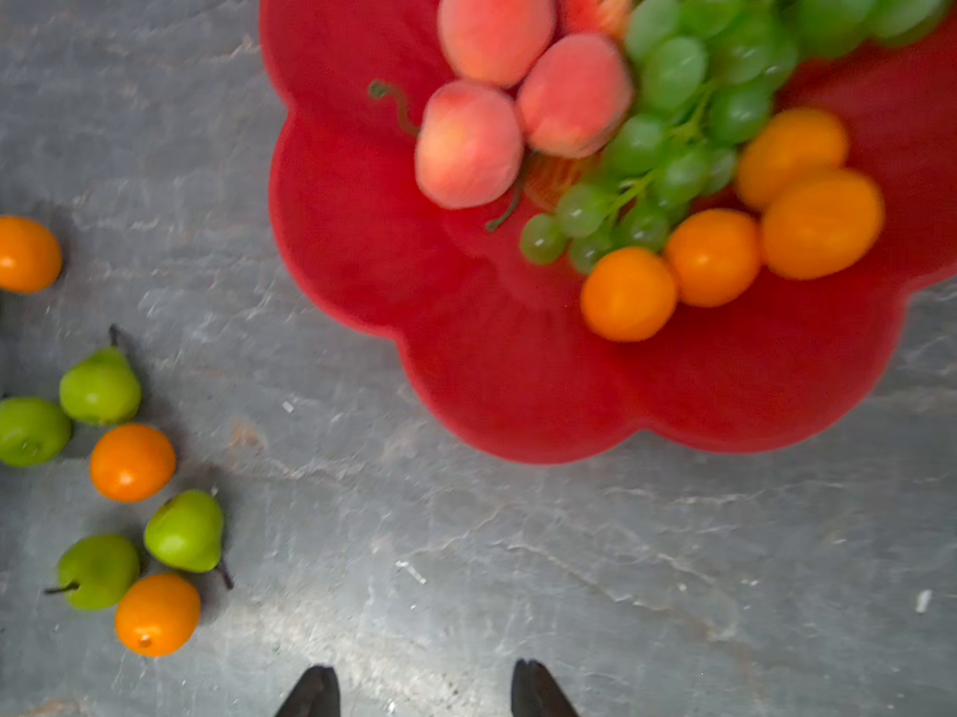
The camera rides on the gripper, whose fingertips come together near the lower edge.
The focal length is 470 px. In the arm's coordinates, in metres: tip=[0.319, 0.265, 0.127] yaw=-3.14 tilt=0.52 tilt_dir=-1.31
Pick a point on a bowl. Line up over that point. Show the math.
Bowl: at (492, 379)
Spot straight below the gripper: (464, 552)
Gap right in the image ≈ 0.012 m
Gap up in the image ≈ 0.068 m
Image right, in the arm's axes = (cos(yaw), sin(yaw)) = (cos(-3.14), sin(-3.14)) = (-1.000, -0.002)
Image up, in the arm's axes = (-sin(yaw), cos(yaw)) = (0.002, -1.000)
Move = gap right × image right + gap up × image up = 0.012 × (-1.000, -0.002) + 0.068 × (0.002, -1.000) = (-0.012, -0.068) m
Goal = tip + move = (0.319, 0.265) + (-0.012, -0.068) = (0.307, 0.197) m
Distance to move = √((-0.012)² + (-0.068)²) = 0.069 m
Lined up already (within 0.02 m)? 0.069 ≥ 0.02, so no
